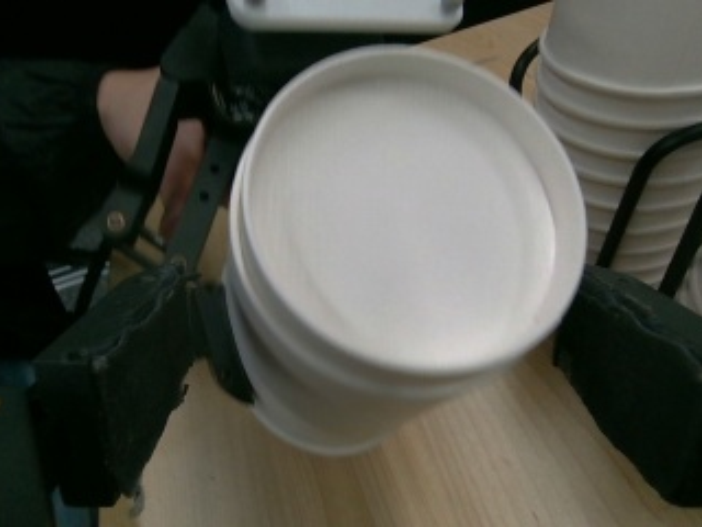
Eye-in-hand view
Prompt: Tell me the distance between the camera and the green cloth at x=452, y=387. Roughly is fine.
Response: I don't see the green cloth anywhere in the frame.

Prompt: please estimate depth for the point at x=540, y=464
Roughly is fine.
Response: 23 centimetres

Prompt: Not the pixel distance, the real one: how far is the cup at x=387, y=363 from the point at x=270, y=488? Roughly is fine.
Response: 19 centimetres

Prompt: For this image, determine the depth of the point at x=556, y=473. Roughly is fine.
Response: 23 centimetres

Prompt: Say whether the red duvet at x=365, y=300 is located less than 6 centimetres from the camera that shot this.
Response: I'd need a view that shows the red duvet, and this one doesn't.

